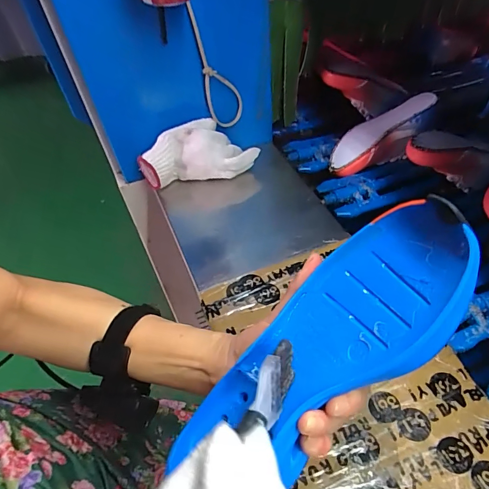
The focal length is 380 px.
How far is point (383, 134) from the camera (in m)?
0.693
